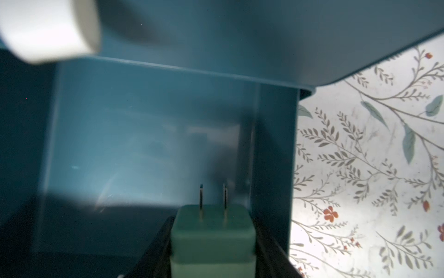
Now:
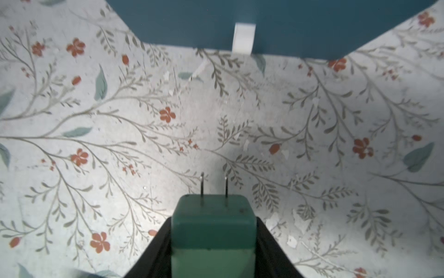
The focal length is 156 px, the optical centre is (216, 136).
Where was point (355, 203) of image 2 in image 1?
out of view
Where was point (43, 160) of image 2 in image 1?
out of view
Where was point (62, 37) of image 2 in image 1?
out of view
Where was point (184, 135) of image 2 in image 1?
out of view
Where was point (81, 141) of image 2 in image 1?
out of view
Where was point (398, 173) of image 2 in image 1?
out of view
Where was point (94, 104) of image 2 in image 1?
out of view
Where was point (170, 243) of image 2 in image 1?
on the gripper
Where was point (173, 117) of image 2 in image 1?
out of view
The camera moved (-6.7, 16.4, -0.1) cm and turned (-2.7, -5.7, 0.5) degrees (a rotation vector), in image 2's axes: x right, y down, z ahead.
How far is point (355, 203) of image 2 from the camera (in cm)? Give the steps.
Match in image 1: out of view, so can't triangulate
Depth by eye ≈ 13.9 cm
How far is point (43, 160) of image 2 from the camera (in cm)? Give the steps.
Match in image 1: out of view, so can't triangulate
Depth by eye ≈ 14.3 cm
